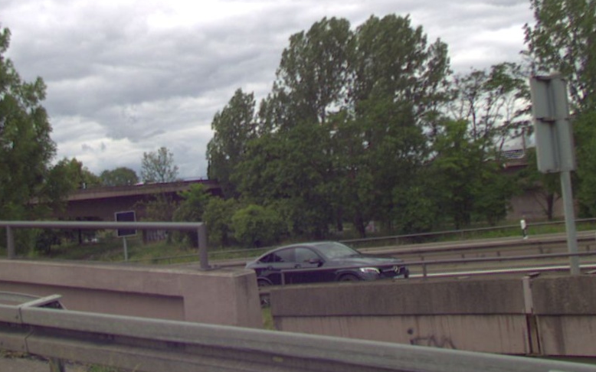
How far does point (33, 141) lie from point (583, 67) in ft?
209

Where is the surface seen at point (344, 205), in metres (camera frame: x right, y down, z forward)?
(3.76, 1.60, 66.81)

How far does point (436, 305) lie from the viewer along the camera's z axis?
1366 cm

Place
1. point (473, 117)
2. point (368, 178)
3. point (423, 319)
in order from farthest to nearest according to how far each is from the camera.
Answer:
1. point (473, 117)
2. point (368, 178)
3. point (423, 319)

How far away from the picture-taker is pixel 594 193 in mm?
54553

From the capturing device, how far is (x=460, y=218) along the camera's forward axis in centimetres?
6601

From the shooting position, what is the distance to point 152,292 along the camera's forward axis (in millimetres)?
33407

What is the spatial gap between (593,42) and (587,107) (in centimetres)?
512

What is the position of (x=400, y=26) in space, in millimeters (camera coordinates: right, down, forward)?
(10143, -15811, 79947)

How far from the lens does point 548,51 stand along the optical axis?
231 ft

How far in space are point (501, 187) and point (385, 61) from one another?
65.9ft

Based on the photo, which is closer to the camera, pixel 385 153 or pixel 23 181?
pixel 23 181

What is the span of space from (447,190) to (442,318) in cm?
5167

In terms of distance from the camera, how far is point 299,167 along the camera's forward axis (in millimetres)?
62523

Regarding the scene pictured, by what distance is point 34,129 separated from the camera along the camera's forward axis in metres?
16.0

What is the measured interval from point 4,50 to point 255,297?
7802mm

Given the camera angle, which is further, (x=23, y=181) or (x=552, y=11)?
(x=552, y=11)

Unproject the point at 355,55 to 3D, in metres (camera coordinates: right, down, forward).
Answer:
(5.72, -13.10, 80.19)

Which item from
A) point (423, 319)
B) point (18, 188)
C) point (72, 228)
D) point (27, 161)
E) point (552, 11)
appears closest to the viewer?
point (72, 228)

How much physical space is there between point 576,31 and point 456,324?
6269cm

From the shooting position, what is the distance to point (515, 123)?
72.8 meters

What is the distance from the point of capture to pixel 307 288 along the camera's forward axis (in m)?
17.3

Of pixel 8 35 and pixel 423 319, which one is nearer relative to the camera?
pixel 423 319
